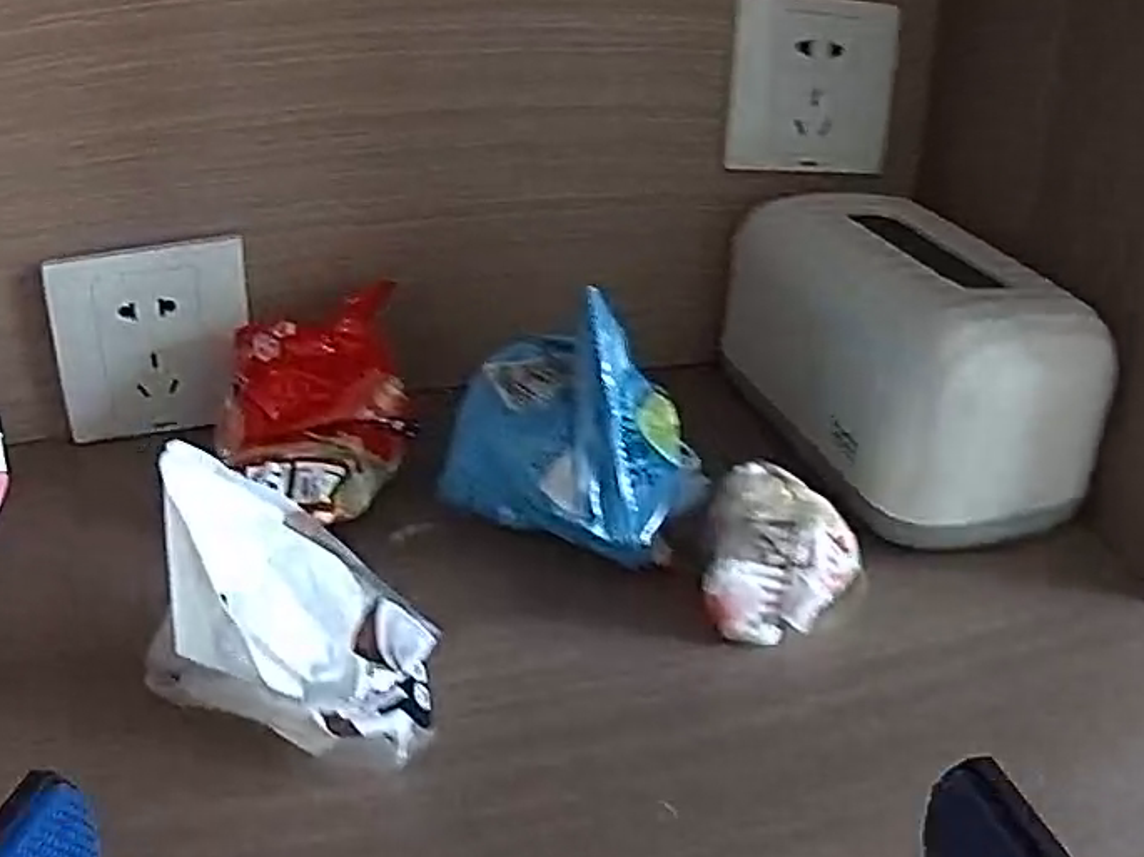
To centre the red snack wrapper located at <318, 396> in the shot, which way should the camera pan, right or left?
=> Left
Suppose a tracker confused the two and placed the small crumpled wrapper located at <775, 553> at the blue wrapper located at <570, 438>'s location. In the image, is its error toward the left or right?
=> Left
Suppose the photo fades out column by column, beginning on the right. Is the red snack wrapper located at <318, 396> gone before the middle of the picture?
=> No
